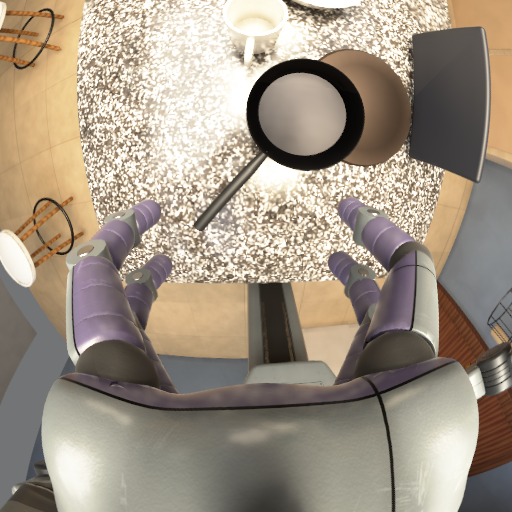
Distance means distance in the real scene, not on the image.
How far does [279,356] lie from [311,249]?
1.616 feet

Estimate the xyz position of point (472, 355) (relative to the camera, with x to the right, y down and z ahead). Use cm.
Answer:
(194.8, 89.5, 115.1)

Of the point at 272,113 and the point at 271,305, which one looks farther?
the point at 271,305

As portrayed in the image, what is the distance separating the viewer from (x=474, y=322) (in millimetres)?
1274

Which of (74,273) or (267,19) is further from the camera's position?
(267,19)

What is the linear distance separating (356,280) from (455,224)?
7.669 ft

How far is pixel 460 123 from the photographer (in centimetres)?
19.8

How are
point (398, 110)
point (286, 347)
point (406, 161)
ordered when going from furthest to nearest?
point (286, 347), point (406, 161), point (398, 110)

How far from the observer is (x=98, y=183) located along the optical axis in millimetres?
371

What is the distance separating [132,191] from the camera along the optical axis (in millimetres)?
390

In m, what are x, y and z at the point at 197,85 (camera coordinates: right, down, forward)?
(-0.100, -0.292, 0.291)

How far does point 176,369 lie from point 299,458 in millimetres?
2710

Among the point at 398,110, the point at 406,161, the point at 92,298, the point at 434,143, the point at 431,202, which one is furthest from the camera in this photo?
the point at 431,202

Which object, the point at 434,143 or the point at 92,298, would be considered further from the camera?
the point at 434,143

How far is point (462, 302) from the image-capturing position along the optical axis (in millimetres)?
1470

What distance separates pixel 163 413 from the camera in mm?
28

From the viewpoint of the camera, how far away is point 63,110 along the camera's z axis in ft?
2.949

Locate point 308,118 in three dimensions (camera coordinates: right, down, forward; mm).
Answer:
(89, -233, 318)

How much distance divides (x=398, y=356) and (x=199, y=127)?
408mm

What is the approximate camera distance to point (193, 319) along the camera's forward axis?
6.564 feet

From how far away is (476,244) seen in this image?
4.307 ft

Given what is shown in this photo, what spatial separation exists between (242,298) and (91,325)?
6.073 feet

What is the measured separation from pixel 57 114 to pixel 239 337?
8.531 feet
